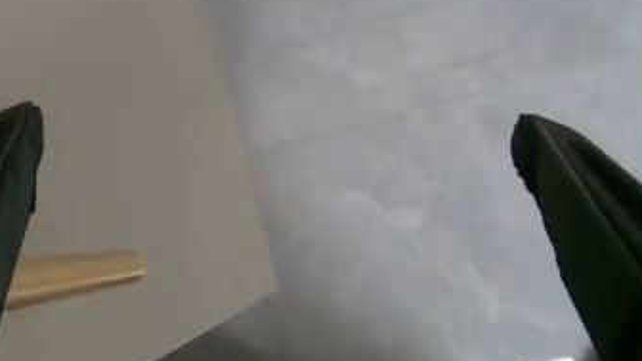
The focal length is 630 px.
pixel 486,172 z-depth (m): 0.718
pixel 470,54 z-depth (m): 0.734
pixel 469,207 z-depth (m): 0.718
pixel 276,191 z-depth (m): 0.746
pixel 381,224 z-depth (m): 0.729
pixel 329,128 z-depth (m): 0.744
